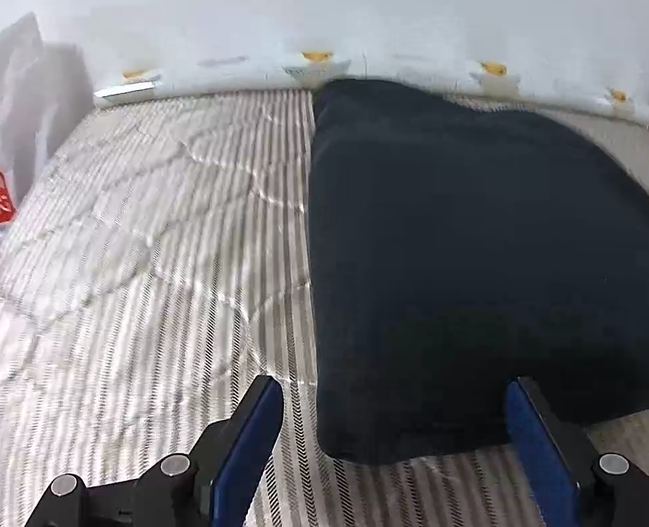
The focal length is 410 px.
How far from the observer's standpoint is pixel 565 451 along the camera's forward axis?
0.069m

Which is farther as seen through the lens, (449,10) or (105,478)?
(449,10)

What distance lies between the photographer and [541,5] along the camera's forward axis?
1.490 feet

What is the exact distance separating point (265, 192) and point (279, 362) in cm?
16.2

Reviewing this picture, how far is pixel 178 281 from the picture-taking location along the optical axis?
269 mm

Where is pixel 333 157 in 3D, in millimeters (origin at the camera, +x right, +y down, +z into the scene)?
(5, -72, 274)

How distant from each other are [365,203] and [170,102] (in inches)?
14.78

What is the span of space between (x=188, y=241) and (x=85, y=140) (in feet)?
0.832

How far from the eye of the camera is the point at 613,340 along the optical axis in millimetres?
153

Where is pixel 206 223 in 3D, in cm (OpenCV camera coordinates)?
(-9.3, -3.1, 31.1)

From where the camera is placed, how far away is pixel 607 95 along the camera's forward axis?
51.7 centimetres

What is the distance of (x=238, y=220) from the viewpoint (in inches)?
12.33

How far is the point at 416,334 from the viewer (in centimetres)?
16.1

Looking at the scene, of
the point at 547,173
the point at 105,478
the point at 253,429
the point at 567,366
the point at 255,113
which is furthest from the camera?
the point at 255,113

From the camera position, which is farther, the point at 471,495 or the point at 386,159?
the point at 386,159

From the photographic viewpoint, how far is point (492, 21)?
47.5 cm

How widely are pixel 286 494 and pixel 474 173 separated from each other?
8.33 inches

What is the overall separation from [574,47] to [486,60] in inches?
6.44

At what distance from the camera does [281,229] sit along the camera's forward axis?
1.011ft

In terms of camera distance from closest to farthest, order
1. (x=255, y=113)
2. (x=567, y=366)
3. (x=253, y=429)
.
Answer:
(x=253, y=429), (x=567, y=366), (x=255, y=113)

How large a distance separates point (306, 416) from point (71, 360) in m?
0.153

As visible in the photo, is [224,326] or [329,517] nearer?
[329,517]

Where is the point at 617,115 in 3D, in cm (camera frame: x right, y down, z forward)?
(47.4, -25.6, 52.3)
